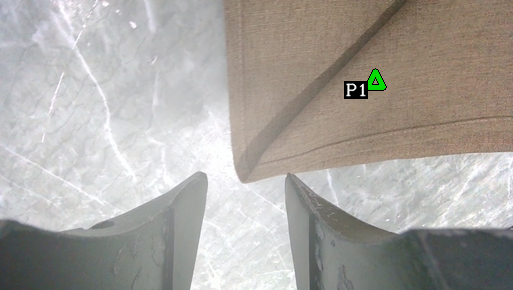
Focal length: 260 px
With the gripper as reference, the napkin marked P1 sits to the right.
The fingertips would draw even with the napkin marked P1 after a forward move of 5.8 cm.
